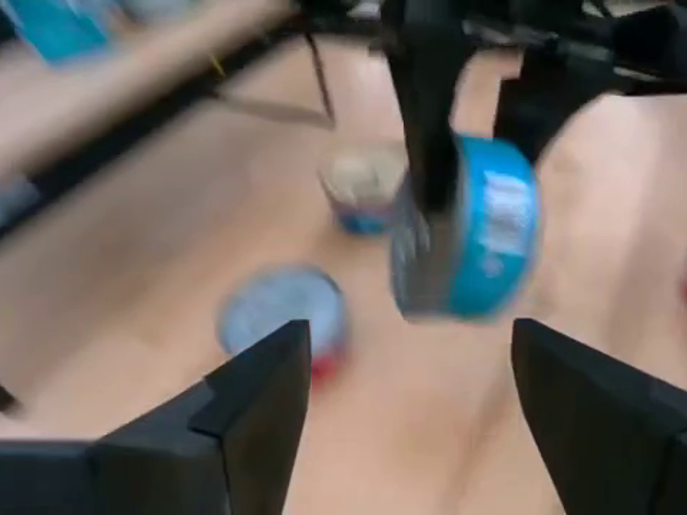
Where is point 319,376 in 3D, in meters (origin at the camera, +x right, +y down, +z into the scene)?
(-0.015, 0.078, 0.304)

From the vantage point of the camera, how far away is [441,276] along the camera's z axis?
7.07 inches

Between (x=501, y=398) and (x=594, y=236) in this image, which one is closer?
(x=501, y=398)

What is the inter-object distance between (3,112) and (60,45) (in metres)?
0.082

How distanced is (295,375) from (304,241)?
316 millimetres

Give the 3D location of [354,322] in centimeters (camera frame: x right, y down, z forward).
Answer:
(0.8, 4.7, 33.1)

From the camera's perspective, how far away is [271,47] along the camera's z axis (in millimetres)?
742

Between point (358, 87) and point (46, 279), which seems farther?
point (358, 87)

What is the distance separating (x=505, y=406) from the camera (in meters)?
0.267

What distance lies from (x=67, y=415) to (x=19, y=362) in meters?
0.079

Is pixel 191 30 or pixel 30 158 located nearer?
pixel 30 158

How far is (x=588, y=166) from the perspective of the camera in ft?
1.336

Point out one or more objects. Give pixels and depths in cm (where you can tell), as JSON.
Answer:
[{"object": "shelf", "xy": [73, 92], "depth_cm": 33.8}, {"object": "blue tin", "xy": [471, 231], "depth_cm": 16.7}, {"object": "cream-topped tin", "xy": [361, 188], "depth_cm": 37.6}, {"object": "silver lid", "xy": [288, 318]}]

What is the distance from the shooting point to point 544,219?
37.0 cm

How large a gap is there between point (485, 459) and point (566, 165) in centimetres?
28.6

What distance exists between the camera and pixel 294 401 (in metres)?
0.090

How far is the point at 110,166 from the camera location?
1.825ft

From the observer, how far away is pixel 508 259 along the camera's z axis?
0.164 m
